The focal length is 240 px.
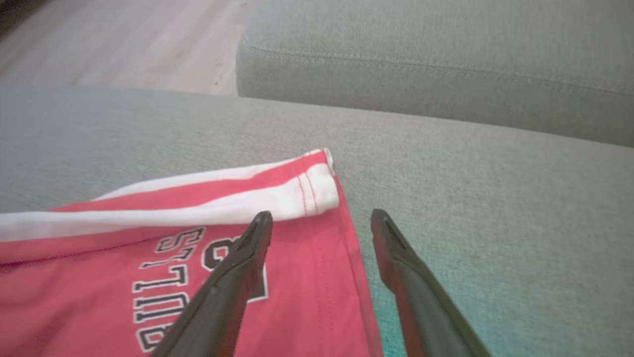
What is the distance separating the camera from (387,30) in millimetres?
260

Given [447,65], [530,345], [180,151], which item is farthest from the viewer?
[447,65]

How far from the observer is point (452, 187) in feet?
0.449

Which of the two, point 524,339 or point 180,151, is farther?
point 180,151

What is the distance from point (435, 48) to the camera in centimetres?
24.8

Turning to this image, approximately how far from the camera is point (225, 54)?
2.786 feet

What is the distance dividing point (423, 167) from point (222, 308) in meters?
0.130

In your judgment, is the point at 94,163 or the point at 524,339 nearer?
the point at 524,339

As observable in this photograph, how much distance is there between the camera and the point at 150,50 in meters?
0.918

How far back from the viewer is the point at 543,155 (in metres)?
0.147

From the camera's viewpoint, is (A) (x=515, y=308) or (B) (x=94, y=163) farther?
(B) (x=94, y=163)

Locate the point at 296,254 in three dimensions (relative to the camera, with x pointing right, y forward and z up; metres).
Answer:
(-0.010, 0.120, -0.028)

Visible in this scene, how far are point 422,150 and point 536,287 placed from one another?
91 millimetres

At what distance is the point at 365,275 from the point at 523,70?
0.267 m

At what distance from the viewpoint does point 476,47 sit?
23.9 cm

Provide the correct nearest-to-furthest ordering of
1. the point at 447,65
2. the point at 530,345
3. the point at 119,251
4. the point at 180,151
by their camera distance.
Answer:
the point at 530,345
the point at 119,251
the point at 180,151
the point at 447,65

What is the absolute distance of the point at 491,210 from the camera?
128 millimetres

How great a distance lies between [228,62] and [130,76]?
0.377 meters

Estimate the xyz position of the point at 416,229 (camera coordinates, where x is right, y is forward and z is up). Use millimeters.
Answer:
(51, 126, -16)

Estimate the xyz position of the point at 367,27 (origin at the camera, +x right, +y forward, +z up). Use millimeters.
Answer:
(54, 265, 188)

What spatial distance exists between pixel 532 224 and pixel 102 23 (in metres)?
1.686

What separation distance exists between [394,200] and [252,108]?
0.133m

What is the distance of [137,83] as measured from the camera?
833 millimetres
